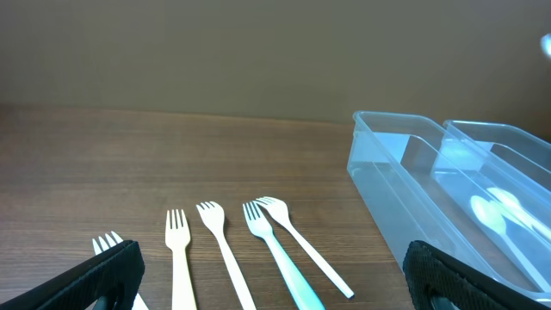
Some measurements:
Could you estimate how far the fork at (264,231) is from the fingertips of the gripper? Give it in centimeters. 24.0 cm
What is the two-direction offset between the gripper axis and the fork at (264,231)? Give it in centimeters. left by 1.3 cm / down by 15.2 cm
